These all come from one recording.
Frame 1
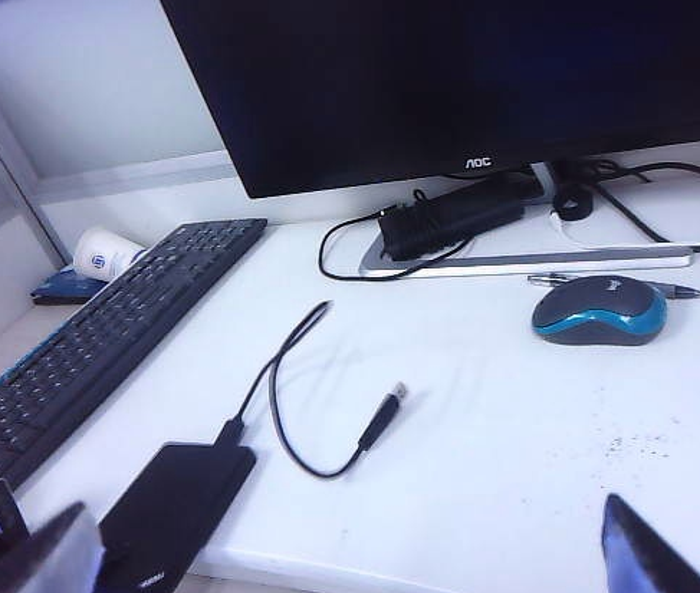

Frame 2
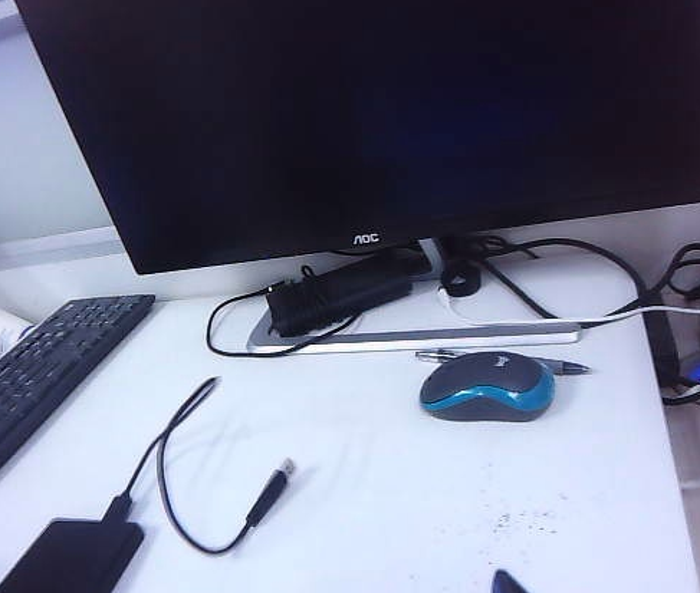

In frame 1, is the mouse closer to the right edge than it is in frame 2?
yes
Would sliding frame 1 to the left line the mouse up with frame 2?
yes
